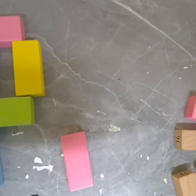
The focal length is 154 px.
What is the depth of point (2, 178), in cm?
17.6
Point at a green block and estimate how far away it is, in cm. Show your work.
Location: (3, 112)
Opposite edges: (3, 98), (5, 126)
Span in the image = sqrt((5 - 3)^2 + (126 - 98)^2) = 28 px
Real span: about 3.0 cm
Distance from the camera = focal length * real span / span in the image = 154 * 3.0 / 28 = 16.5 cm
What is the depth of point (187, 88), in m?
0.214
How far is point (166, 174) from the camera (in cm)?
20.3
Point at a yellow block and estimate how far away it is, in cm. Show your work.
Location: (29, 67)
Opposite edges: (14, 69), (42, 67)
Span in the image = sqrt((42 - 14)^2 + (69 - 67)^2) = 28 px
Real span: about 3.3 cm
Distance from the camera = focal length * real span / span in the image = 154 * 3.3 / 28 = 18.1 cm
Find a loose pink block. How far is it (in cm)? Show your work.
Location: (77, 160)
Opposite edges: (65, 163), (90, 159)
Span in the image = sqrt((90 - 65)^2 + (163 - 159)^2) = 25 px
Real span: about 2.8 cm
Distance from the camera = focal length * real span / span in the image = 154 * 2.8 / 25 = 17.2 cm
